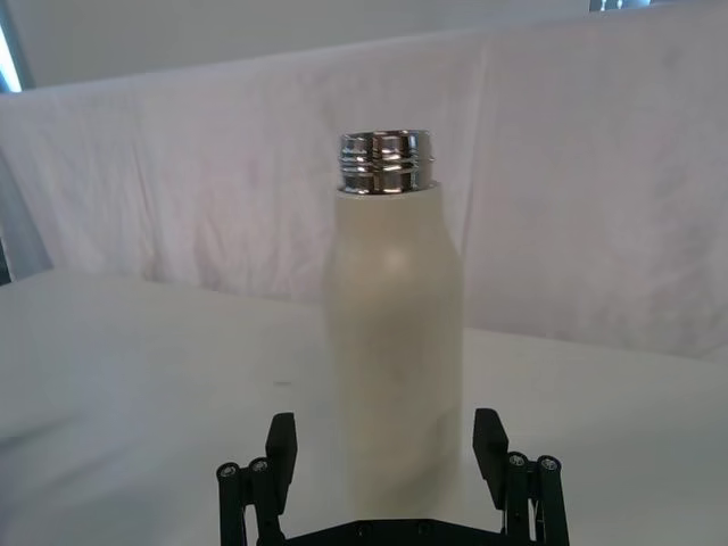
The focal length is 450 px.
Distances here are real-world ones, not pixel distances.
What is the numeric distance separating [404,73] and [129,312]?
47.6 centimetres

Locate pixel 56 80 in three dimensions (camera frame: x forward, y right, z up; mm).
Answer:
(1101, -773, 497)

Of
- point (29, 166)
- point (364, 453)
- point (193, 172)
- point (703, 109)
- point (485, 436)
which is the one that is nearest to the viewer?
point (485, 436)

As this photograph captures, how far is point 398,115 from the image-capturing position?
0.509 metres

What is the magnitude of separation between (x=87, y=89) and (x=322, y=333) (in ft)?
1.887

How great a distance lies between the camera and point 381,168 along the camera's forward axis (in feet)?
0.565

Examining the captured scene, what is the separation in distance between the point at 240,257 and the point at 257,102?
231 mm

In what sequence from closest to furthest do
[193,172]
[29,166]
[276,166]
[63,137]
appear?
[276,166] < [193,172] < [63,137] < [29,166]

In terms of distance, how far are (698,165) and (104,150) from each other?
0.824m

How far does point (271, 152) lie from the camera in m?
0.601

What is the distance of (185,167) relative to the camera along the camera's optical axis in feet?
2.220

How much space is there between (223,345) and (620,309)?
0.441m

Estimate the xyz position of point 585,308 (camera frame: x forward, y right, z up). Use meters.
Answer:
(0.500, 0.244, -0.032)

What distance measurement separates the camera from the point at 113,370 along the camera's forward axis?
46.9cm

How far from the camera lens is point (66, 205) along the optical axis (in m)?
0.838

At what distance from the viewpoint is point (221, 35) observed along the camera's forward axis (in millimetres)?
794

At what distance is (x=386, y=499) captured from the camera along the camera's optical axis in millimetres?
212

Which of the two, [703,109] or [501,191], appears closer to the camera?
[703,109]

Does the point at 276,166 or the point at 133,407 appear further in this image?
the point at 276,166

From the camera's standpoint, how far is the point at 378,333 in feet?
0.606

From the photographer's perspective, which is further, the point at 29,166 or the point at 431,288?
the point at 29,166

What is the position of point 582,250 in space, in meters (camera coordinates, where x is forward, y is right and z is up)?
(0.479, 0.231, 0.032)

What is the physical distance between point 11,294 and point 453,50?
0.763 metres
